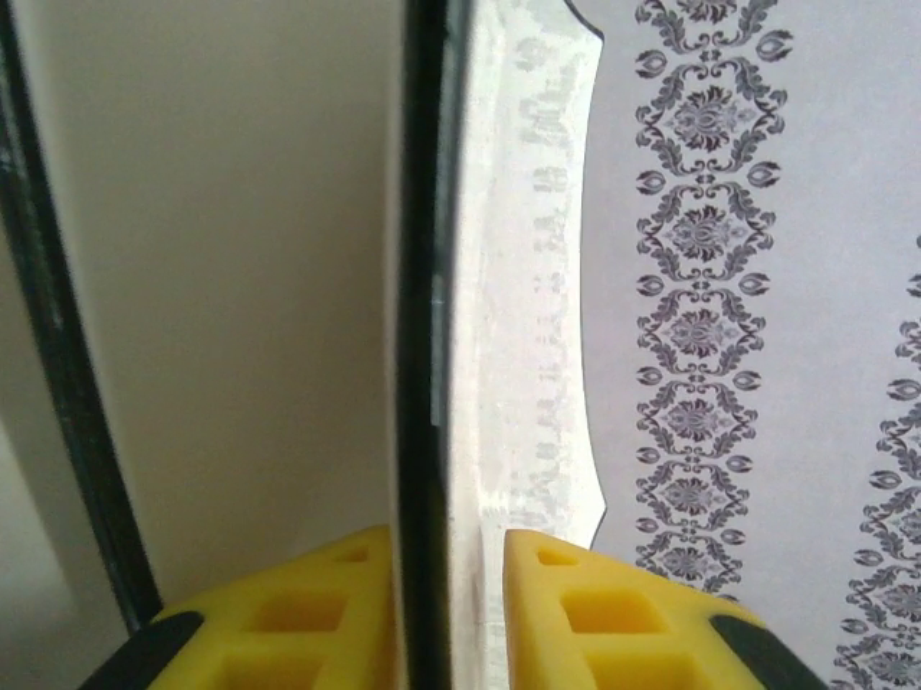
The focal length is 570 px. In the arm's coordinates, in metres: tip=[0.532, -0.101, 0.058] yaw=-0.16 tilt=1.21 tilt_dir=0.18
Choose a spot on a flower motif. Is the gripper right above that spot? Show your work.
Flower motif: at (705, 121)
Spot straight below the gripper: (266, 517)
Error right in the picture ≈ 0.246 m
Error up in the picture ≈ 0.125 m
Picture right, in the arm's axes = (cos(yaw), sin(yaw)) = (cos(-0.16), sin(-0.16)) = (0.987, -0.159)
Picture up, in the arm's axes = (-sin(yaw), cos(yaw)) = (0.159, 0.987)
Move = error right · picture right + error up · picture up = 0.246 · (0.987, -0.159) + 0.125 · (0.159, 0.987) = (0.263, 0.084) m
New position = tip + move = (0.532, -0.101) + (0.263, 0.084) = (0.795, -0.017) m
Distance to move = √(0.263² + 0.084²) = 0.276 m
Lined up (within 0.02 m)? 0.276 ≥ 0.02, so no
